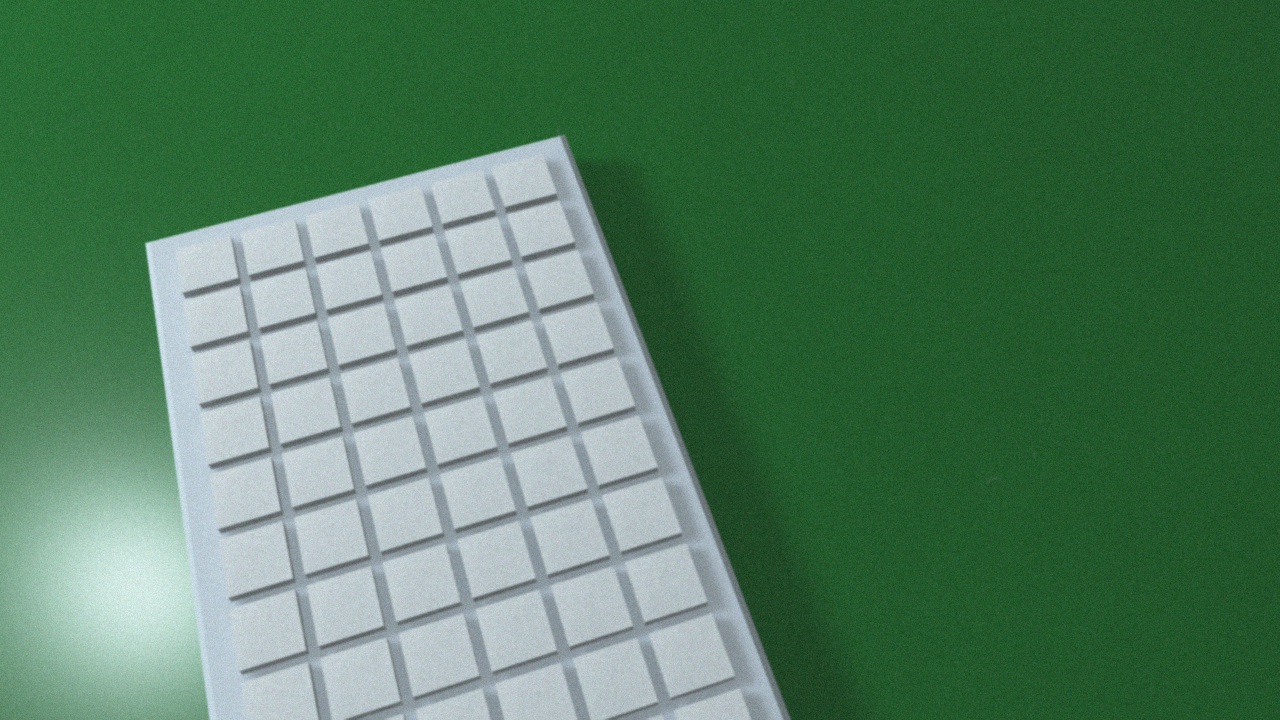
1. The spot at (330, 552) nearer to the lens than the spot at (348, 234)?
yes
2. depth of the spot at (657, 450)
In centimetres, please. Reply in plain English.
The camera depth at the spot at (657, 450) is 30.9 centimeters.
3. What is the depth value of the spot at (473, 457)? In centimetres, please. Reply in plain English.
The camera is separated from the spot at (473, 457) by 30.8 centimeters.
4. What depth would a depth sensor at the camera report for the spot at (698, 233)? In centimetres, please. Reply in plain English.
The camera is separated from the spot at (698, 233) by 36.2 centimeters.
5. Straight-line distance, the spot at (223, 582) to the spot at (604, 340)? In centimetres, please. Reply in plain English.
The spot at (604, 340) lies at a distance from the spot at (223, 582) of about 11.6 centimeters.
6. How far does the camera sit from the spot at (223, 582)? In centimetres, please. Reply in plain English.
The camera is separated from the spot at (223, 582) by 29.2 centimeters.
